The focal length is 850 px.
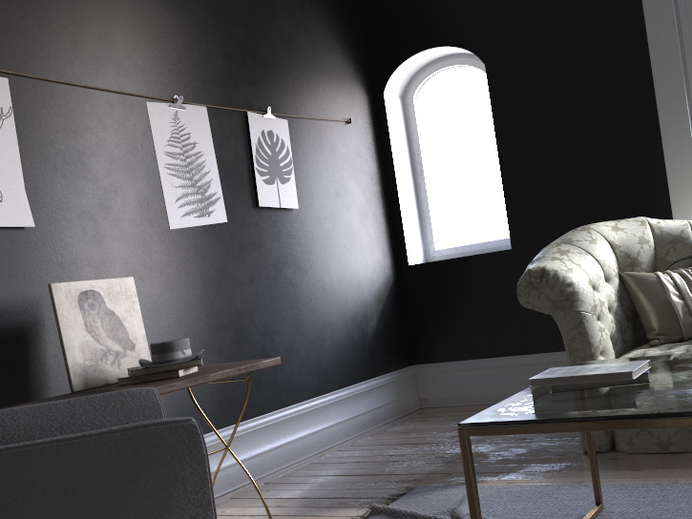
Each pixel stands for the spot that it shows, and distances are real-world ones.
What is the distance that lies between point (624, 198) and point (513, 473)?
239 centimetres

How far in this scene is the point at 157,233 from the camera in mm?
4330

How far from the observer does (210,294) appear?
15.1 feet

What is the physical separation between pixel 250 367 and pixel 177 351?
31cm

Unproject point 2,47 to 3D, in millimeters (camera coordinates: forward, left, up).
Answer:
(3724, 1463, 903)

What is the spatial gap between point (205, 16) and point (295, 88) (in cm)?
86

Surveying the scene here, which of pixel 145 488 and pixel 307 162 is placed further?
pixel 307 162

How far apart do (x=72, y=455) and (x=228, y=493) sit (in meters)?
3.31

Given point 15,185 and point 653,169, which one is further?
point 653,169

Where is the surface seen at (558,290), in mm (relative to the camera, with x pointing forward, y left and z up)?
(4075, -1035, -151)

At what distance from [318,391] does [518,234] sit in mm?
1818

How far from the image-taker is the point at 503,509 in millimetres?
3282

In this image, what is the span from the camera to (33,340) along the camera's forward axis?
3616 millimetres

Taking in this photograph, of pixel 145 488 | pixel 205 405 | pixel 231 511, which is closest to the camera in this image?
pixel 145 488

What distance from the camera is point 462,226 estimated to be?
21.3 ft

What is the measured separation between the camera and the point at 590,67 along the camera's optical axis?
560 cm

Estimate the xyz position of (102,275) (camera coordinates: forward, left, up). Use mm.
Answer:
(3987, 1130, -75)

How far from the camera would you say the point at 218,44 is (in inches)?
196

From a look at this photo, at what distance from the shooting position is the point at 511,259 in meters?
5.94

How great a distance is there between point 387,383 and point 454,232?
133 cm

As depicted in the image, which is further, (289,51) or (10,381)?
(289,51)

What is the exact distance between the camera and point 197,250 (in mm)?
4556

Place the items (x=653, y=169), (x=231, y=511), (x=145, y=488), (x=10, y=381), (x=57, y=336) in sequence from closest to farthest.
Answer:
(x=145, y=488)
(x=10, y=381)
(x=57, y=336)
(x=231, y=511)
(x=653, y=169)
